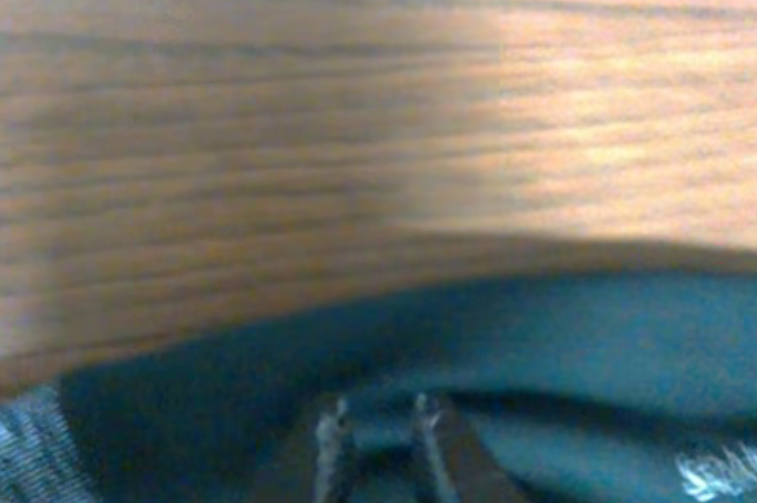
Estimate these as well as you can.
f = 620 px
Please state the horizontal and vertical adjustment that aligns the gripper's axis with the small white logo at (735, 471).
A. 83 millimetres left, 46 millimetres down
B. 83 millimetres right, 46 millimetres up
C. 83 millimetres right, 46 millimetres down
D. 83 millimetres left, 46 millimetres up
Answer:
C. 83 millimetres right, 46 millimetres down
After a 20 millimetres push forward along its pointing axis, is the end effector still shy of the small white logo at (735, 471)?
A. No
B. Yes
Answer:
B. Yes
